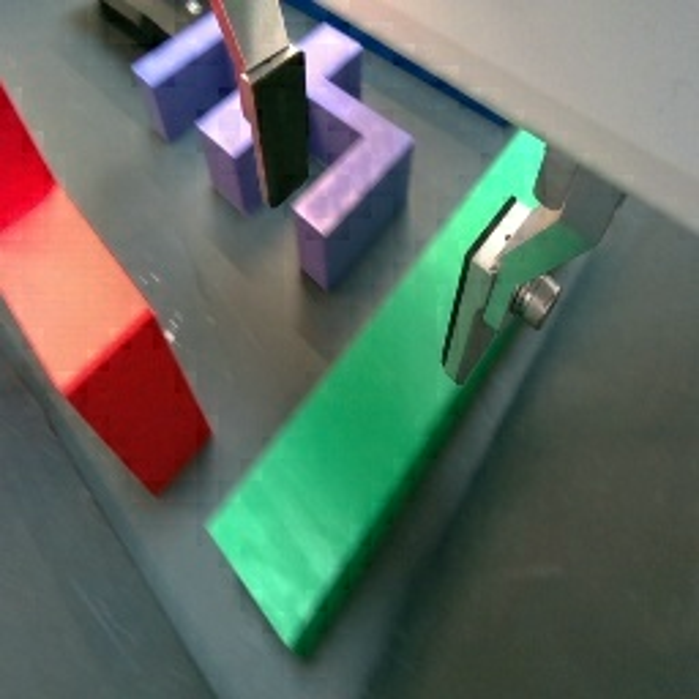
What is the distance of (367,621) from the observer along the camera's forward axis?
153 millimetres

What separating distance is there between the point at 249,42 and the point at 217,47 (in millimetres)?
145

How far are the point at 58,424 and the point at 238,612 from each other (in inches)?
4.16

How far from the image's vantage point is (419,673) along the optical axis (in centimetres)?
12.8

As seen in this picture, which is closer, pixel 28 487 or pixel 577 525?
pixel 577 525

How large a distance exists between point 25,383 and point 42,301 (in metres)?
0.08

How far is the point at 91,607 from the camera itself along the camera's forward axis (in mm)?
138

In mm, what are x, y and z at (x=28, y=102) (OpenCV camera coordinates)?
(-215, -127, 290)

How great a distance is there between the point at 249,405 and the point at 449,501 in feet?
0.30

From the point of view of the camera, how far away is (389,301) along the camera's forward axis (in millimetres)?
165

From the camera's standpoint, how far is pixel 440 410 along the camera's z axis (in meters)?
0.15

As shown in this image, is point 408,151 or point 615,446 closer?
point 615,446

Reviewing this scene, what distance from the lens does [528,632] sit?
11.5 cm

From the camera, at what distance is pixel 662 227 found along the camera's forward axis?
0.18m

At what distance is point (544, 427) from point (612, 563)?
50 mm

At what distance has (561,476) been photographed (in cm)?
13.8

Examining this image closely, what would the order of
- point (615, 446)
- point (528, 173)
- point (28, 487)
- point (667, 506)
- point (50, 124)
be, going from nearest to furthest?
point (667, 506), point (615, 446), point (28, 487), point (528, 173), point (50, 124)

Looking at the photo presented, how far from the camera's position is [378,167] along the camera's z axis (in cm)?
20.6

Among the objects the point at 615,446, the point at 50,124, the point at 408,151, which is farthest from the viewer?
the point at 50,124

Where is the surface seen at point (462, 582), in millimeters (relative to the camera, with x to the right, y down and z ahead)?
(39, 57, 138)

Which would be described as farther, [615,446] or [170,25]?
[170,25]

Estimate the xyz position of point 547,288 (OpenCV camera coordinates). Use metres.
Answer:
(0.052, -0.012, 0.108)
